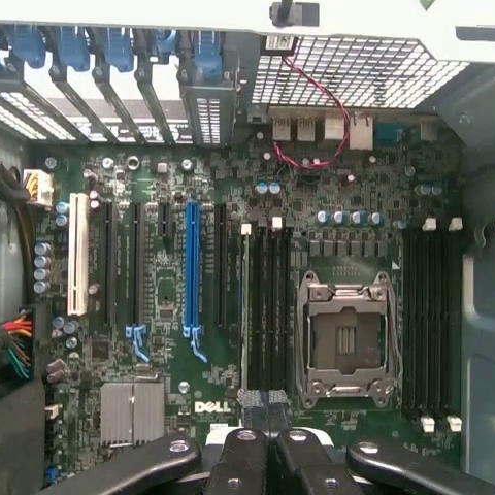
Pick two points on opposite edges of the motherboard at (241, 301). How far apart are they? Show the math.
Actual size ≈ 30.8 cm
Opposite edges: (52, 308), (458, 295)
Size in the image = √((458 - 52)² + (308 - 295)²) = 406 px
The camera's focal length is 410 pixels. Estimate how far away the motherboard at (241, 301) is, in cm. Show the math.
Depth = focal length · actual size / size in the image = 410 · 30.8 / 406 = 31.1 cm
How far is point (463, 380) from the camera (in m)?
0.31
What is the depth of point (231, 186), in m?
0.31
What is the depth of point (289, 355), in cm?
30.5
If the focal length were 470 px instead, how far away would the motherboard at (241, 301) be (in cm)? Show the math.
Depth = focal length · actual size / size in the image = 470 · 30.8 / 406 = 35.7 cm
